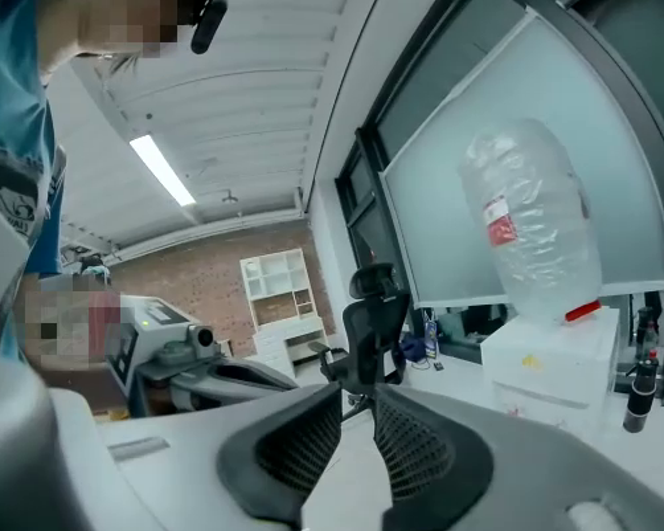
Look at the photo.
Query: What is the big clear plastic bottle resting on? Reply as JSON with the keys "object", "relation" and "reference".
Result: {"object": "big clear plastic bottle", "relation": "on", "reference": "white box"}
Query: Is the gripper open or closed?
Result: The gripper is slightly open, with a gap between its two black fingers.
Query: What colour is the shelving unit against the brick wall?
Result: White
Query: am i right that pixel <205, 176> is further from camera than pixel <224, 386>
Result: yep
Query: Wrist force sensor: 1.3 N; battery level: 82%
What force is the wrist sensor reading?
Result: 1.3 N
Query: Estimate, in the real 3D scene, the distance from pixel <224, 386> to pixel <351, 343>. [feet]
Result: 3
Query: what is distance of the black office chair at <369, 327> to the camera
[feet]
Result: 3
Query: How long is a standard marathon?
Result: A standard marathon is about 42.2 kilometres long.
